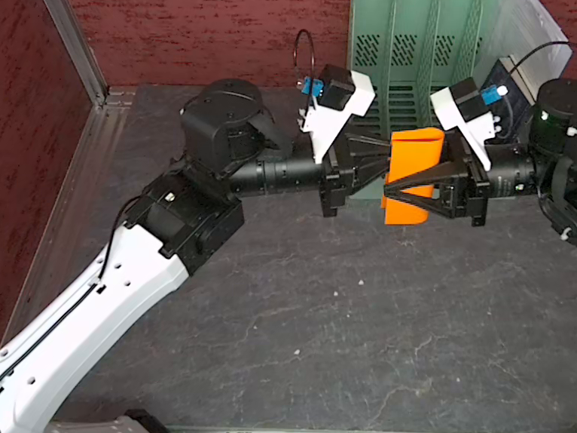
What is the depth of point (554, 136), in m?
0.53
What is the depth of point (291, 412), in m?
0.81
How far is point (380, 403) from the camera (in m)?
0.82
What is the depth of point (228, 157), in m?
0.49
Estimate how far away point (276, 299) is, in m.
0.93
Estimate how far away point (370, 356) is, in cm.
86.4
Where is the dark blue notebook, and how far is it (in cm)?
(498, 78), 104.1 cm
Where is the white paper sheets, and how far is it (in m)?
(527, 35), 0.985 m
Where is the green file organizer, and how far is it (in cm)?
(419, 37), 114.8 cm
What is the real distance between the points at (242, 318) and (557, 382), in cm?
50.9
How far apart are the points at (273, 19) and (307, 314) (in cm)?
58.9
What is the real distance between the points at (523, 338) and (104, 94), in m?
1.01
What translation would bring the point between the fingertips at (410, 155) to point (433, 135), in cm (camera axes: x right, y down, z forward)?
2.1, -2.1, -2.0
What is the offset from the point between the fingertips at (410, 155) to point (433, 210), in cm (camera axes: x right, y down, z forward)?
2.5, 5.8, 0.3
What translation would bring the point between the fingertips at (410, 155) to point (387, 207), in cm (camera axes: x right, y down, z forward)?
-2.2, 5.8, 2.3
